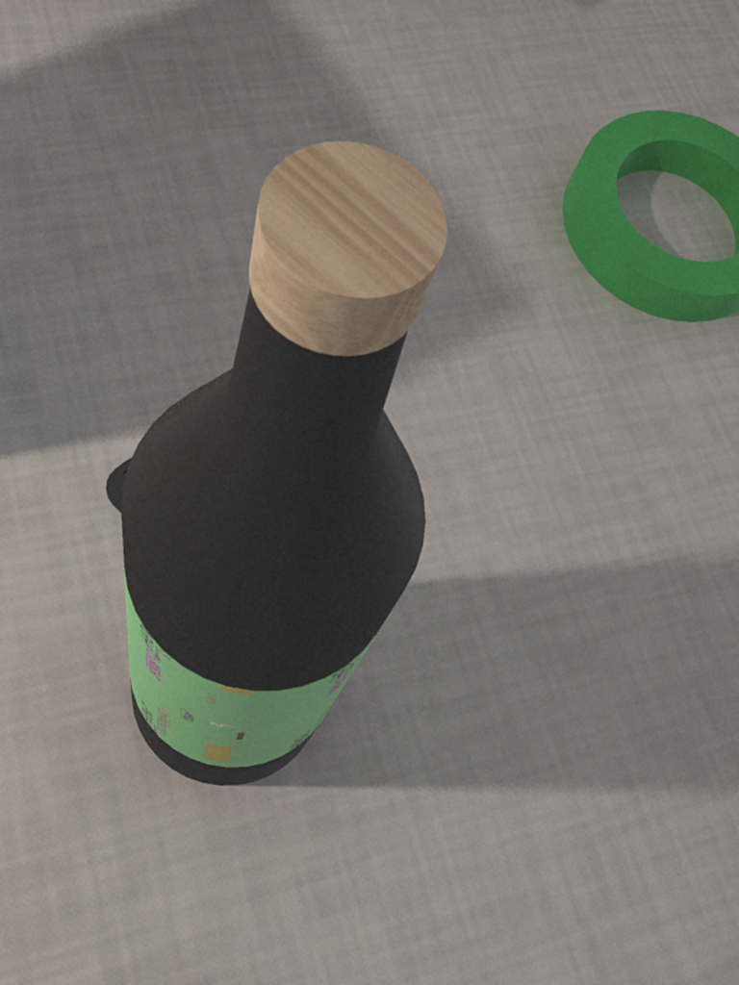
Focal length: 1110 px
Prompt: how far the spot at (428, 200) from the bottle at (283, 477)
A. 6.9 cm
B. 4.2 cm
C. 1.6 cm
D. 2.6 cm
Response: A

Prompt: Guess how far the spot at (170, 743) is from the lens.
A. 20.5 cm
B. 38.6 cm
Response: B

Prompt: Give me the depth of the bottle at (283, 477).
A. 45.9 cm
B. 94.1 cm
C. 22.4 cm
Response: C

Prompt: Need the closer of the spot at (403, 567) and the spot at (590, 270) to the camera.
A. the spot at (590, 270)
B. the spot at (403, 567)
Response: B

